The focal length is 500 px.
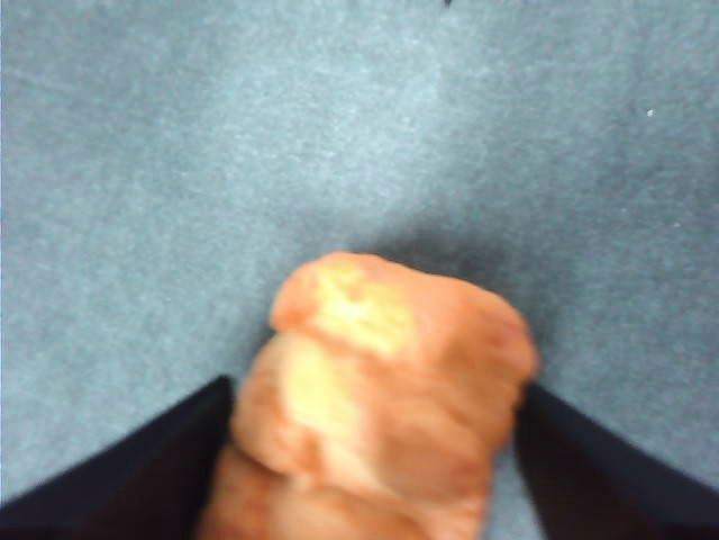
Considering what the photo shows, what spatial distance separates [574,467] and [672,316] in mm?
64

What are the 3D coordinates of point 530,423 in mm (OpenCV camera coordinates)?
(34, 32, 106)

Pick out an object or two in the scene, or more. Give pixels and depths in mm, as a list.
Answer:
- bread (382, 339): 99 mm

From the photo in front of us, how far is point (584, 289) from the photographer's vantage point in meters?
0.133

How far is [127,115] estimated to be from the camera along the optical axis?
149mm

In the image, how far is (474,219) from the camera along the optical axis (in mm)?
138

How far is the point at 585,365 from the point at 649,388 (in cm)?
1.7

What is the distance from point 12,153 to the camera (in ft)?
0.493

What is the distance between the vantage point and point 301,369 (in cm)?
9.8

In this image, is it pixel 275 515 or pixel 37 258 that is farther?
pixel 37 258

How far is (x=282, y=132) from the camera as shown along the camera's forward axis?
0.476 feet

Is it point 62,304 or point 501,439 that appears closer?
point 501,439

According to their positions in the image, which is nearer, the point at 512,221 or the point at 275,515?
the point at 275,515

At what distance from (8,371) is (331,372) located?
0.104 metres

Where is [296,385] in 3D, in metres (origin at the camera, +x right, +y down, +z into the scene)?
(-0.014, 0.022, 0.097)

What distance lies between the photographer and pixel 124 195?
14.6 cm

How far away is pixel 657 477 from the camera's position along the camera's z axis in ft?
0.251

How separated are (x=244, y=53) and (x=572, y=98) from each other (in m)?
0.094
